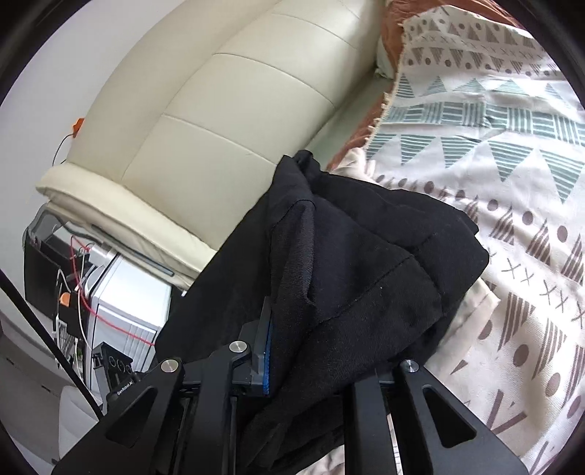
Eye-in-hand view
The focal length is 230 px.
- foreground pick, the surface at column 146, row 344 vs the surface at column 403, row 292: The surface at column 403, row 292
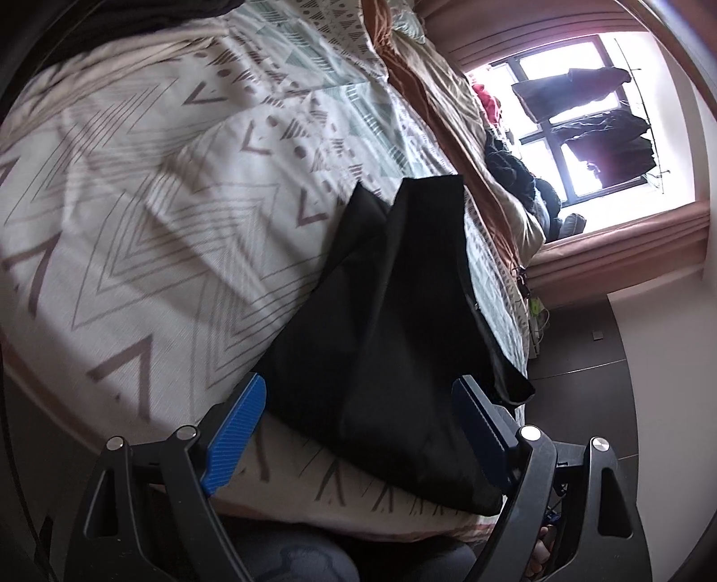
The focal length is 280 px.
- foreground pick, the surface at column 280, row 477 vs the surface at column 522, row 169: The surface at column 280, row 477
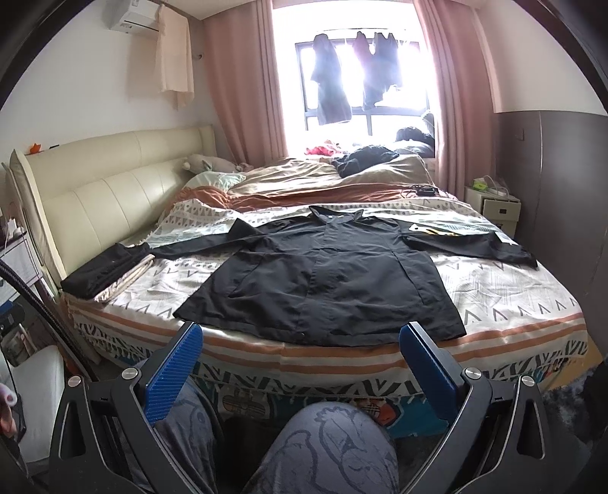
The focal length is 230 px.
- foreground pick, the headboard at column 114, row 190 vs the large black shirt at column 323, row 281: The large black shirt
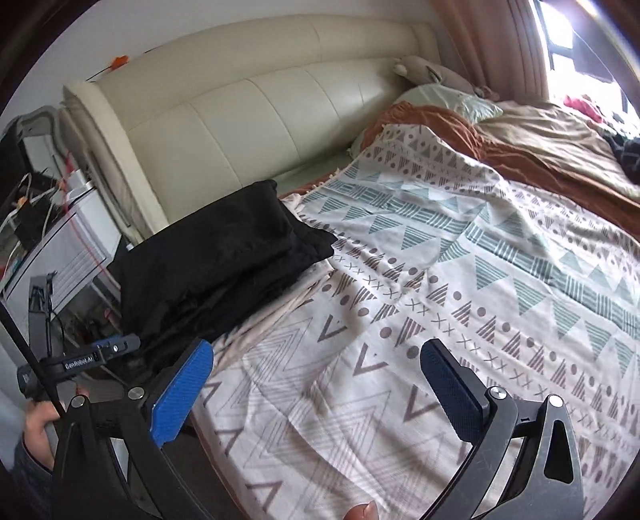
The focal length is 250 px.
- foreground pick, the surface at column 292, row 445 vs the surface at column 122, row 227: The surface at column 292, row 445
